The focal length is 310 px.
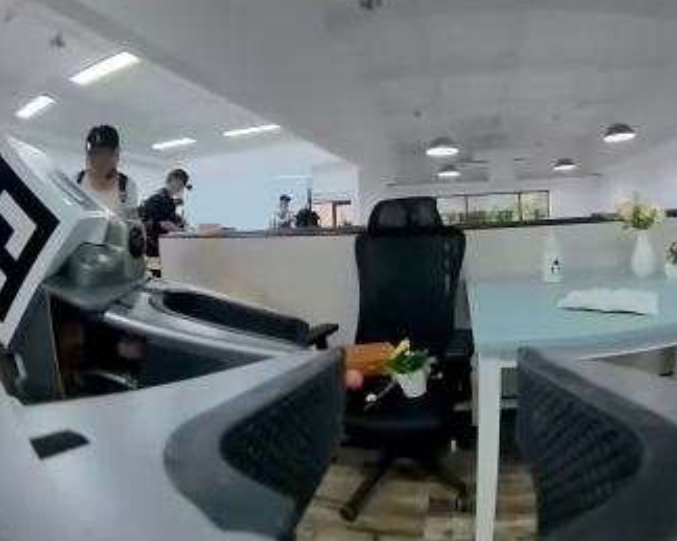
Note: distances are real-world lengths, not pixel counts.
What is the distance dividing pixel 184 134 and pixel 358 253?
5704mm

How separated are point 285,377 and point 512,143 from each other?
7.374 meters

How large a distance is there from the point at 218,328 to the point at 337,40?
4.562 m

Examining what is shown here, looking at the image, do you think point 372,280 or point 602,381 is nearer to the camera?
point 602,381

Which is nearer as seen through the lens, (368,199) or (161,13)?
(161,13)

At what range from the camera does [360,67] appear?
4.150 metres

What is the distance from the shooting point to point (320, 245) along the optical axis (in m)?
1.590

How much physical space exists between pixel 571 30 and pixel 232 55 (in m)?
4.081

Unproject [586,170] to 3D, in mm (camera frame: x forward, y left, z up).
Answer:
(5384, -5508, 2083)

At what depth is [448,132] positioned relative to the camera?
5.536m

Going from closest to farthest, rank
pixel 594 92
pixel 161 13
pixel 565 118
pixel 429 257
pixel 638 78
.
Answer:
pixel 429 257
pixel 161 13
pixel 638 78
pixel 594 92
pixel 565 118

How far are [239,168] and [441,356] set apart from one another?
222.96 inches

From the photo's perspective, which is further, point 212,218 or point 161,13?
point 212,218

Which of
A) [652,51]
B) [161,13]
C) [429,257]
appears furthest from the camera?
[652,51]

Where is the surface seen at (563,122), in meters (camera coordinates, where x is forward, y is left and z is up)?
(4.764, -4.449, 2.893)

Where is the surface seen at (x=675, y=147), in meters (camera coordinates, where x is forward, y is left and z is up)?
(2.885, -5.276, 1.717)

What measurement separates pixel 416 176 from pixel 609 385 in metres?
7.023

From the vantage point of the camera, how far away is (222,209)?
19.952ft

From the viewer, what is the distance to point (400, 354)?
1097mm

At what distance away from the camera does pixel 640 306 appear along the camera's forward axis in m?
0.628

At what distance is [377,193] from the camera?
6386mm

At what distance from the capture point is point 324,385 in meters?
0.108

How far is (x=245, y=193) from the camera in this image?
19.348 ft
